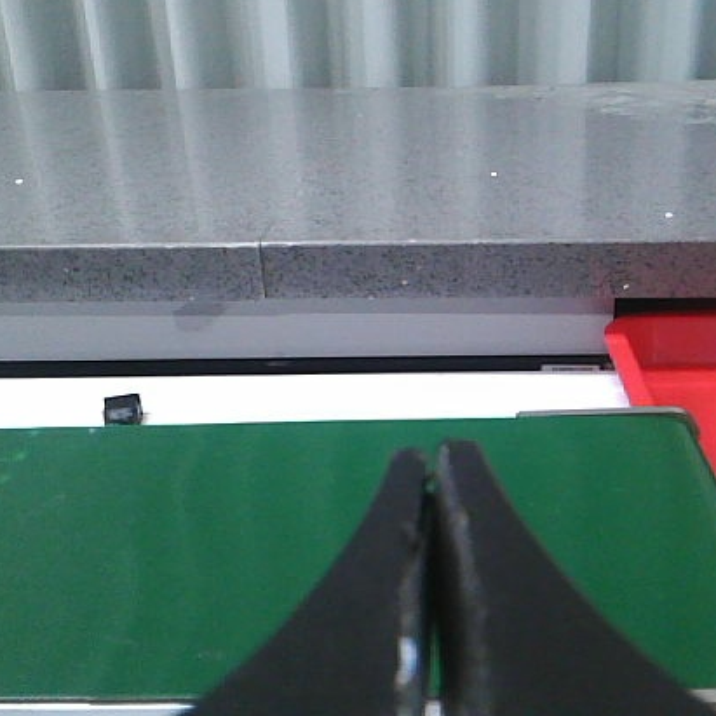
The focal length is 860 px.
fingers-to-green conveyor belt vertical offset, tool frame = 12.7 centimetres down
gripper approach distance the green conveyor belt = 14.7 centimetres
left/right shift for the green conveyor belt = 13.2 centimetres left
